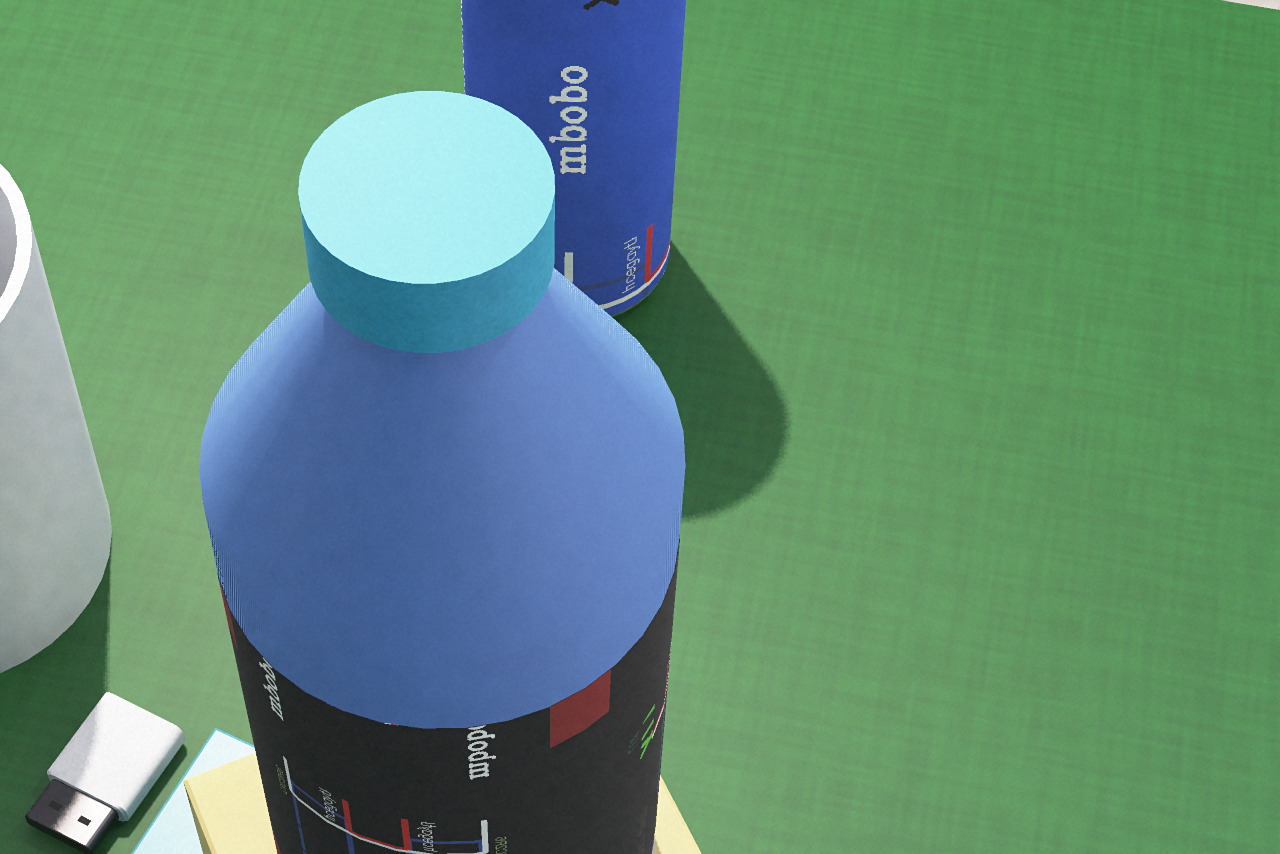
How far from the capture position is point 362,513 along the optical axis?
29.3 cm

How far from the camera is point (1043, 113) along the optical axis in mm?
669

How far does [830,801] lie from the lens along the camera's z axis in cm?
54.1

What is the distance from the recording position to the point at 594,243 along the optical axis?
0.589 m

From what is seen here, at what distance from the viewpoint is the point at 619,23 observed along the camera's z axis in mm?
529

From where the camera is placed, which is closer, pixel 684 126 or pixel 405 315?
pixel 405 315

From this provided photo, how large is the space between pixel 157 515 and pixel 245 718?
62mm

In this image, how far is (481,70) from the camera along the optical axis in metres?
0.553

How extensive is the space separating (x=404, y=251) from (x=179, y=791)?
270mm

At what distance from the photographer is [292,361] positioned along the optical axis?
296 mm

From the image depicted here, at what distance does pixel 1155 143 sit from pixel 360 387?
424mm

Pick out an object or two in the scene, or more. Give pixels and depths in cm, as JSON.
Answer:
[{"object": "plug", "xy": [104, 773], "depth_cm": 53.1}]

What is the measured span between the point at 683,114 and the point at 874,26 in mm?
67

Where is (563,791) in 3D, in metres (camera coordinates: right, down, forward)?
(-0.011, 0.053, 0.341)

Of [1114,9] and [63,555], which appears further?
[1114,9]

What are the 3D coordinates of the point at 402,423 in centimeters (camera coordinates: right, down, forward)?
(-2.9, 0.0, 28.7)

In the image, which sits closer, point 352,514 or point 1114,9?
point 352,514

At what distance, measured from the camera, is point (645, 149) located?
1.870 feet
